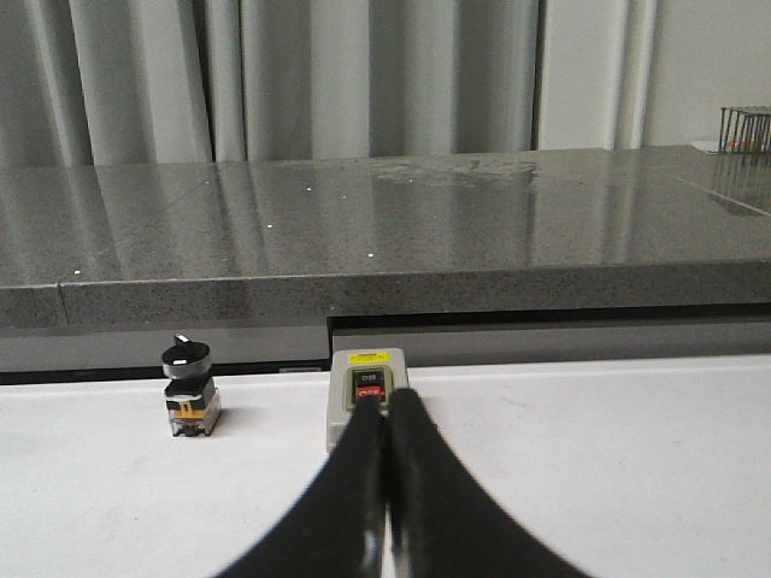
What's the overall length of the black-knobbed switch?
0.077 m.
